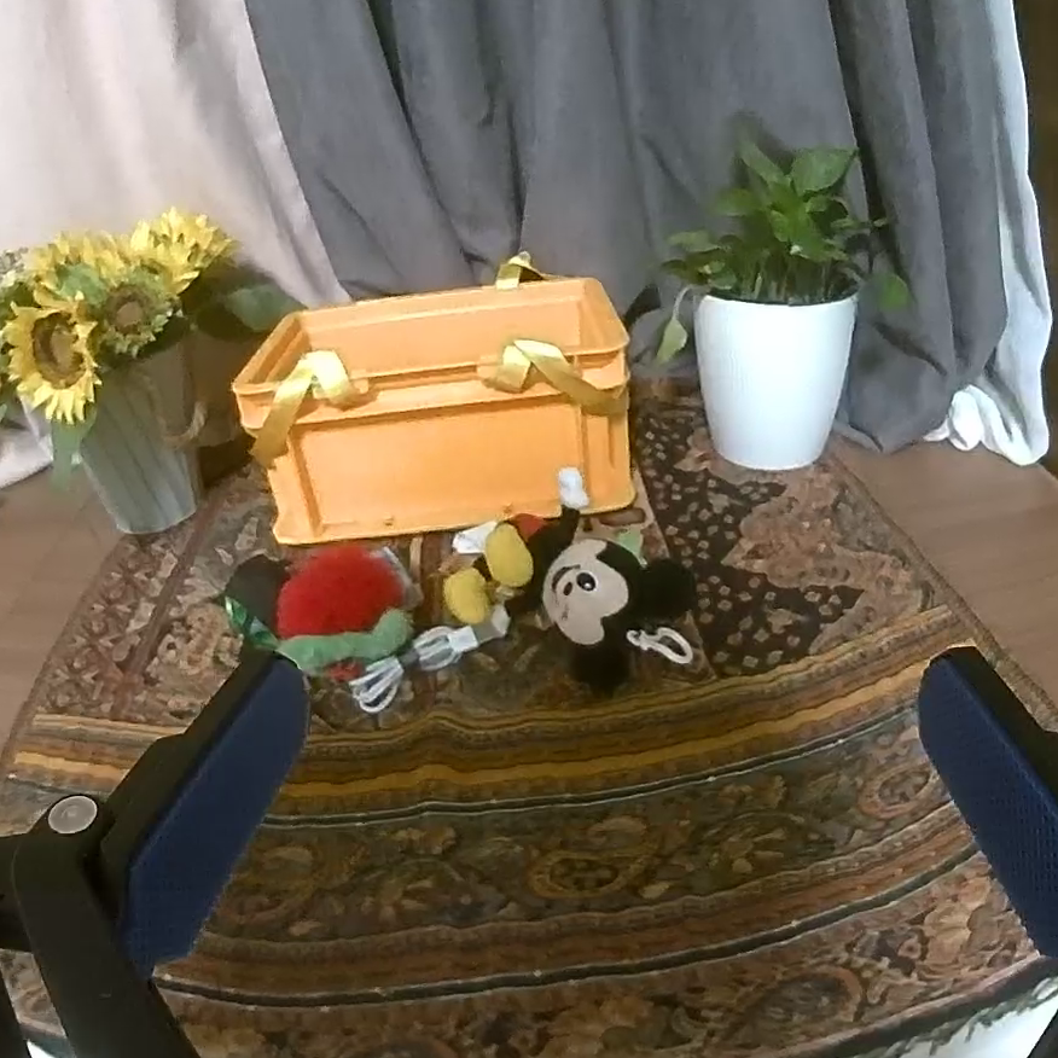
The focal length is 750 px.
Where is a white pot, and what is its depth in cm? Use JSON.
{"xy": [772, 366], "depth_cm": 58.6}
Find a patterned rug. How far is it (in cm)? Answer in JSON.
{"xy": [511, 901], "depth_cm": 29.6}
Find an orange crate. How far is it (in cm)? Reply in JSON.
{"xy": [451, 420], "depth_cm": 53.7}
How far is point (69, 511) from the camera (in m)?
0.62
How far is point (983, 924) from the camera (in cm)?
25.8
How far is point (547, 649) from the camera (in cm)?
45.2
